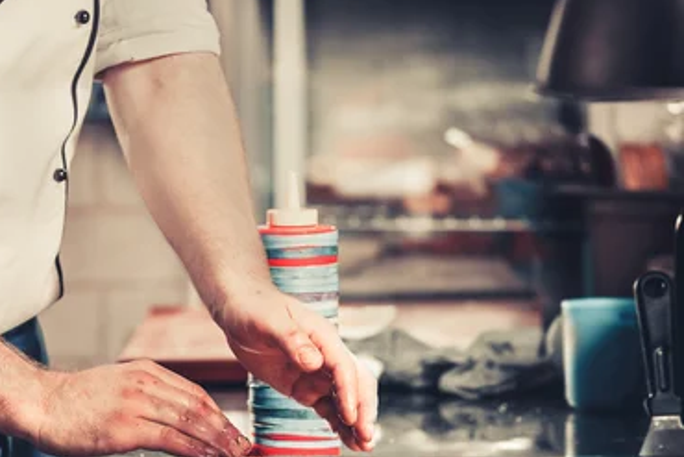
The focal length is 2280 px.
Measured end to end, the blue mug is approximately 0.11 m.
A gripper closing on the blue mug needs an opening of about 0.07 m.
